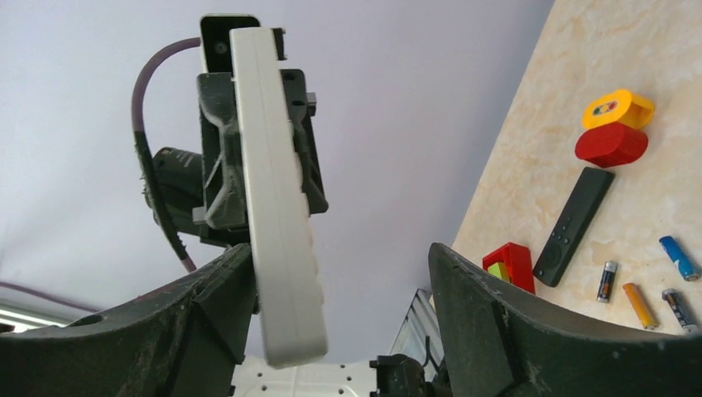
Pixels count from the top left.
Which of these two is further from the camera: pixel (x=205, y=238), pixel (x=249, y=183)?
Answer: Pixel (x=205, y=238) is the farther one.
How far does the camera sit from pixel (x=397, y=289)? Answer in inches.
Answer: The camera is 31.5 inches from pixel (x=397, y=289).
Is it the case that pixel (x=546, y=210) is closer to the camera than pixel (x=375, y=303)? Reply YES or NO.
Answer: YES.
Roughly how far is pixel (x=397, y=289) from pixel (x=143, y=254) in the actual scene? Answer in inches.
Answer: ~21.4 inches
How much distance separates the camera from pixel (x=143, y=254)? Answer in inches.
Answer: It's roughly 28.8 inches from the lens.
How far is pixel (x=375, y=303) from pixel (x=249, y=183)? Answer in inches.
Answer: About 28.4 inches apart.
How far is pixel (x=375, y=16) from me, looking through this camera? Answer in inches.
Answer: 26.3 inches or so.
